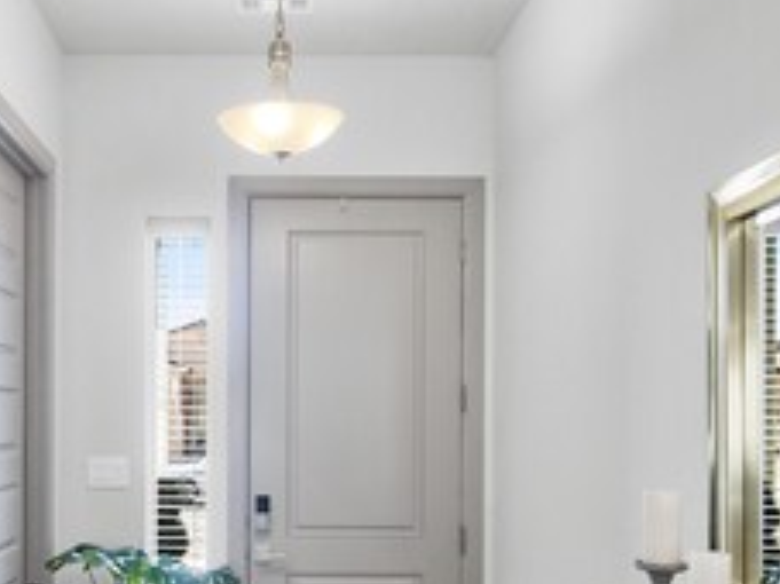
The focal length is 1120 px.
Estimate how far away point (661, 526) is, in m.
1.926
